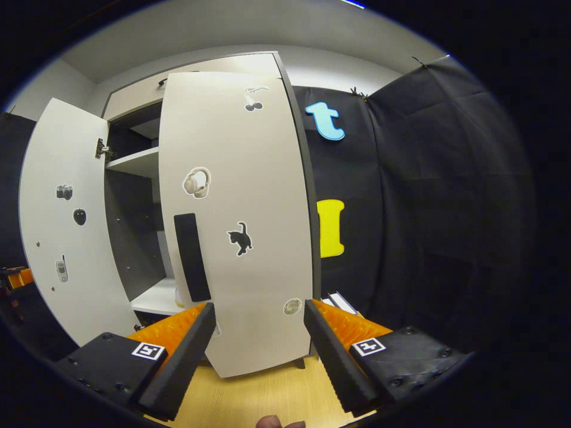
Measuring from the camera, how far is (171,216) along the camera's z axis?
284 mm

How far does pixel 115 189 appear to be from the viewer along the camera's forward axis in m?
0.368

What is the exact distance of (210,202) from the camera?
308 millimetres

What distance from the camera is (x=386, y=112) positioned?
855 mm

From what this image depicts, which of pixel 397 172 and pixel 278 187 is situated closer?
pixel 278 187

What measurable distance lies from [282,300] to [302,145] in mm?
356

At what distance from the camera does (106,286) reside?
26.6 centimetres

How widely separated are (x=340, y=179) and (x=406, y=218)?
1.399ft

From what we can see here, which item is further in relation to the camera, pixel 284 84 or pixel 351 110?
pixel 351 110

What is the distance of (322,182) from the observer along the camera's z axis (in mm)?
927

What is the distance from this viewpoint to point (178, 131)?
11.27 inches

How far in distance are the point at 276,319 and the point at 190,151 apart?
1.372 feet

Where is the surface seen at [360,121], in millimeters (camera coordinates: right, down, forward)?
(475, -625, 971)

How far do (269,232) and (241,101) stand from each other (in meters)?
0.307

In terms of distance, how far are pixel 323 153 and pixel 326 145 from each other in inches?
2.34

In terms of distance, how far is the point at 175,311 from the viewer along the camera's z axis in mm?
352

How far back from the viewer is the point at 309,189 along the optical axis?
0.367 m

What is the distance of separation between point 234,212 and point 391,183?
943mm

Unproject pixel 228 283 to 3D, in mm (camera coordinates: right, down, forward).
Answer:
(-102, 146, 318)

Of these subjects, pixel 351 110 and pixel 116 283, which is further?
pixel 351 110

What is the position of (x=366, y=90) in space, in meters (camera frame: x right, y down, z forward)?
(0.609, -0.960, 0.980)
